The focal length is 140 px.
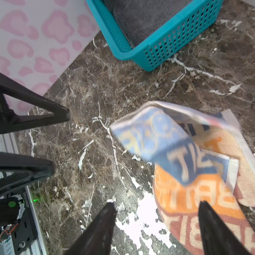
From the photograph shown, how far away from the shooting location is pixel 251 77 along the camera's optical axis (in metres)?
0.233

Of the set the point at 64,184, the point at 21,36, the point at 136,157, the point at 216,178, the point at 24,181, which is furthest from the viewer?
the point at 21,36

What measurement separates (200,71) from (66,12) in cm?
44.5

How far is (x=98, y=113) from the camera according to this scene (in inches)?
16.00

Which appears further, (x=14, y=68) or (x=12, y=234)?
(x=14, y=68)

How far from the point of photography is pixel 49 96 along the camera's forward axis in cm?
53.3

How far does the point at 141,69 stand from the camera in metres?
0.369

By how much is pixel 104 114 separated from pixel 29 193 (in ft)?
0.996

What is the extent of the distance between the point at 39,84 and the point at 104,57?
29.1 cm

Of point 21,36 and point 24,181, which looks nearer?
point 24,181

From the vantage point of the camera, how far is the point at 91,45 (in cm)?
49.0

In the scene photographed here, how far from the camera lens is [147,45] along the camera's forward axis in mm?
242

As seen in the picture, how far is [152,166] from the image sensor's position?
29.6 centimetres

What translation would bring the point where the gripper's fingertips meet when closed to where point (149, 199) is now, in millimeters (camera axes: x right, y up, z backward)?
(29, -86, -192)

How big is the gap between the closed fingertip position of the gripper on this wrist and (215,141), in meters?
0.211

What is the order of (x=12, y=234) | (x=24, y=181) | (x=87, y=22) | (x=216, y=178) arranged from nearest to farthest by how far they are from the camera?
(x=24, y=181), (x=216, y=178), (x=12, y=234), (x=87, y=22)

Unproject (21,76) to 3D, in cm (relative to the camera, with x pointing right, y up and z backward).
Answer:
(-34.1, 15.8, -55.3)

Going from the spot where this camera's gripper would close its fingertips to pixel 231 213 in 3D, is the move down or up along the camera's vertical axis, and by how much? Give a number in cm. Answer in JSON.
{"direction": "down", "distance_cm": 7.5}

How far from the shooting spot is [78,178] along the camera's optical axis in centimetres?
38.8

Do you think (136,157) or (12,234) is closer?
(136,157)

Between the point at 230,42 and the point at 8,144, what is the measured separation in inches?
28.22

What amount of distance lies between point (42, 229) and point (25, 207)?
0.082 m

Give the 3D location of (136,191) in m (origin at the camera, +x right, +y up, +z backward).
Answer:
(0.021, -0.126, -0.302)

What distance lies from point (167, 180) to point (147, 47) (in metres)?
0.228

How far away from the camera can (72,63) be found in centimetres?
51.2

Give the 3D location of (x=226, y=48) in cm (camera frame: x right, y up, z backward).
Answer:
(21.1, 15.9, -26.9)

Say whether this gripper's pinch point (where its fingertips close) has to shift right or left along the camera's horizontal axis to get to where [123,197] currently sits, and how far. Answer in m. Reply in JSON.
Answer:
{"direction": "left", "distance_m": 0.023}
